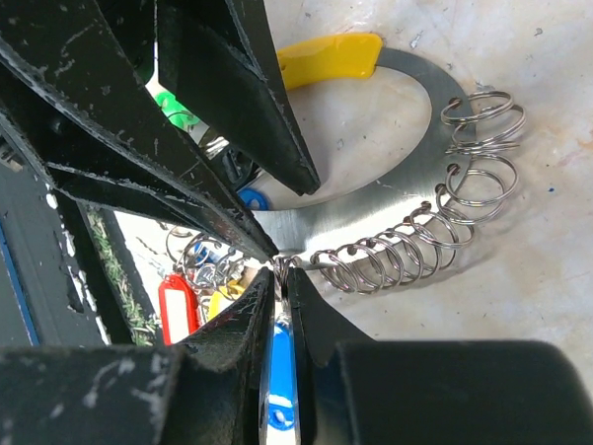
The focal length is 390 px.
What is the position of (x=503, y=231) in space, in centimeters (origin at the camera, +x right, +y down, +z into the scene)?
(7.2, 0.3, 13.3)

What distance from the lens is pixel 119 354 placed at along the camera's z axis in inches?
1.30

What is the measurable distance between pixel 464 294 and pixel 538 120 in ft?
0.210

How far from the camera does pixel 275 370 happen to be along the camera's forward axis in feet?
0.554

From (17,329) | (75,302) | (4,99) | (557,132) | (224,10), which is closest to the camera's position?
(4,99)

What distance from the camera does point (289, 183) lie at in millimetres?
159

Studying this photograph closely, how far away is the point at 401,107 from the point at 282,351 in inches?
4.41

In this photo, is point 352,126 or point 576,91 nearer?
point 576,91

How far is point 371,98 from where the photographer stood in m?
0.153

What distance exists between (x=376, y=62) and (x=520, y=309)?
105 mm

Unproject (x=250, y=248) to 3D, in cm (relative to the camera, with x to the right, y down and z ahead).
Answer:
(-1.7, 0.9, 14.1)

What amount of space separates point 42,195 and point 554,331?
283mm

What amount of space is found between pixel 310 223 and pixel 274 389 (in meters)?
0.076

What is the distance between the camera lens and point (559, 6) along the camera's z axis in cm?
12.5

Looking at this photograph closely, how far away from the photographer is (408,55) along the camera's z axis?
0.478 feet

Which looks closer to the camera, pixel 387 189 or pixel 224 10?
pixel 224 10

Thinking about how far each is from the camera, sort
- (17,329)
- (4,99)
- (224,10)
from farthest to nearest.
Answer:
(17,329) → (224,10) → (4,99)

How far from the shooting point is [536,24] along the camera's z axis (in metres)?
0.128

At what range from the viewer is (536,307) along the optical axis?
130 mm

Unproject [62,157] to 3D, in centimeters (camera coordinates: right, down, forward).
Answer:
(-7.1, -2.0, 11.6)

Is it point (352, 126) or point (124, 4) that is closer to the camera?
point (124, 4)

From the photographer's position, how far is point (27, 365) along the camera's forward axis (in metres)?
0.032

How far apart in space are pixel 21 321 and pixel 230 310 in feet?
0.771
